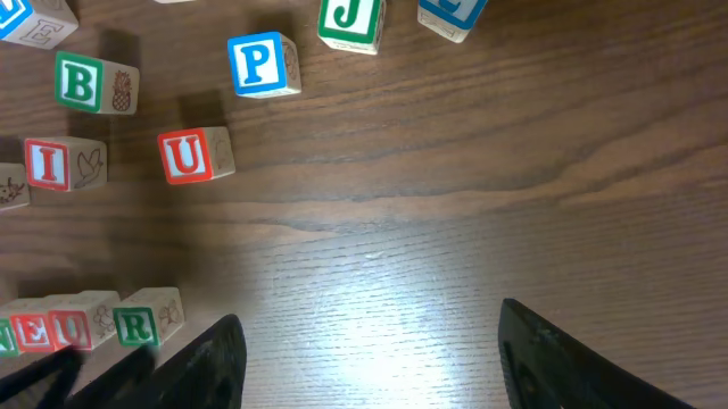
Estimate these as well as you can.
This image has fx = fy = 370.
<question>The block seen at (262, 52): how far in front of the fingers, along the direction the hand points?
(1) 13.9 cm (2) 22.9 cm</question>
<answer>1</answer>
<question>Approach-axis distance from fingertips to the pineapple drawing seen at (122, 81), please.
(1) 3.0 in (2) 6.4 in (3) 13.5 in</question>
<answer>2</answer>
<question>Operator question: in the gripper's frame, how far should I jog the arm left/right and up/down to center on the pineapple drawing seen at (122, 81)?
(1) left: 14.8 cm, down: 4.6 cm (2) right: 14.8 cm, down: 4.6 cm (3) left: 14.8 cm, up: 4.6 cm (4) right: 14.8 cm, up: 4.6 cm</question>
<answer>3</answer>
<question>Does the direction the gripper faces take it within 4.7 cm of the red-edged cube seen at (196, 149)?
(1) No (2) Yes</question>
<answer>1</answer>
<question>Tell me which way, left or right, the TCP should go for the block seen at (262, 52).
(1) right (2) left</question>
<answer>2</answer>
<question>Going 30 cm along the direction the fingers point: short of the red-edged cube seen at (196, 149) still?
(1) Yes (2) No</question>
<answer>2</answer>
